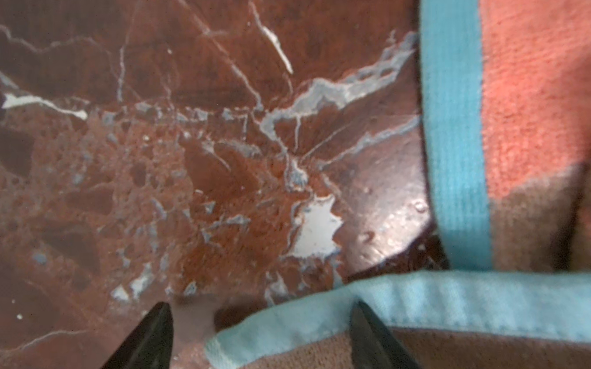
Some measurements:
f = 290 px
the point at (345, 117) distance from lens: 8 cm.
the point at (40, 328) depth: 10 cm.
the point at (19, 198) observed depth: 9 cm.
